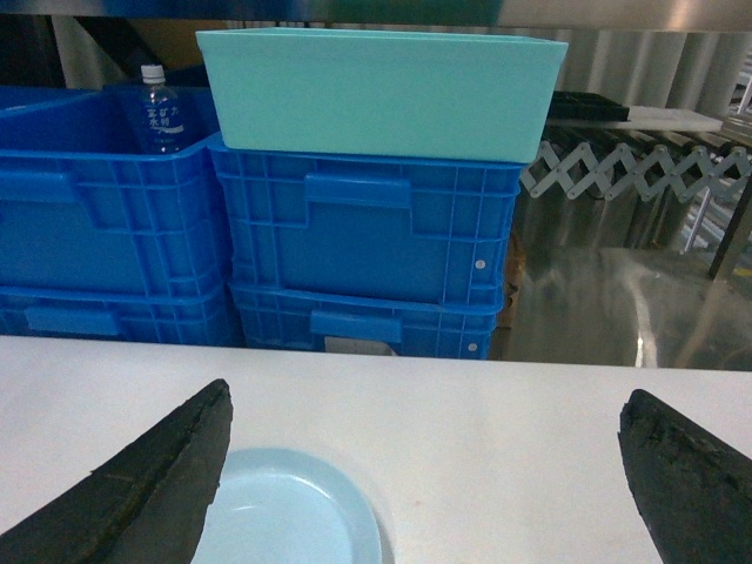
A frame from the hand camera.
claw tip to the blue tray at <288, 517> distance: 29.5 cm
